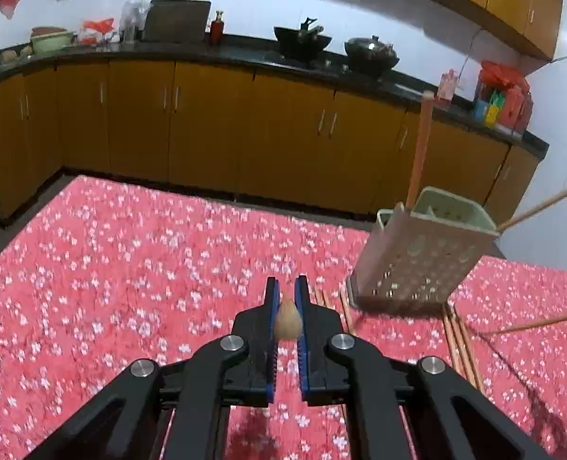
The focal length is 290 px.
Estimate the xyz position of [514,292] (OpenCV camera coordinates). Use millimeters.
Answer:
(430, 124, 407)

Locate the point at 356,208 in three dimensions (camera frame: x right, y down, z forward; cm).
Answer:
(41.7, -11.9, 162.7)

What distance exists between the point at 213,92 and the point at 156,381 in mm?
1359

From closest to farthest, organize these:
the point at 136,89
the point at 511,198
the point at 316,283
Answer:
the point at 316,283 → the point at 136,89 → the point at 511,198

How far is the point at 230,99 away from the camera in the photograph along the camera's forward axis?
123.1 cm

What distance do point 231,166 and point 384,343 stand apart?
4.277 feet

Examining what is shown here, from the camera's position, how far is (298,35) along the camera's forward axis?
1197 millimetres

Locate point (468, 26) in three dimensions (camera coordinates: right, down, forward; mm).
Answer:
(1312, -1419, 1358)

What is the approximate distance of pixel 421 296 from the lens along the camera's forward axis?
0.317 metres

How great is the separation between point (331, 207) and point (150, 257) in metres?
1.378

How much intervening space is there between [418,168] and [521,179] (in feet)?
6.540

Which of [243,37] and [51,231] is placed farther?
[243,37]

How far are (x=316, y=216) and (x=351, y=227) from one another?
0.686 feet

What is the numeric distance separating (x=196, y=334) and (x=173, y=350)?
2.9 centimetres

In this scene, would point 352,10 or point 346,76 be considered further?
point 352,10

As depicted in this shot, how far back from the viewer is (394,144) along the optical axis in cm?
137.7

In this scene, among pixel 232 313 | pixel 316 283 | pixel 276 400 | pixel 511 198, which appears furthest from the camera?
pixel 511 198

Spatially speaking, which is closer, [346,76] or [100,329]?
[100,329]

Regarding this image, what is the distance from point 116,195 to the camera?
39.6cm

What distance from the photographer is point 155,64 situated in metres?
1.100

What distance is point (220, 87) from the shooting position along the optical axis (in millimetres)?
1194

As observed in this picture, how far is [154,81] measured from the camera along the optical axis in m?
1.152

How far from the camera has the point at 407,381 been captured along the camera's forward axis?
70 mm
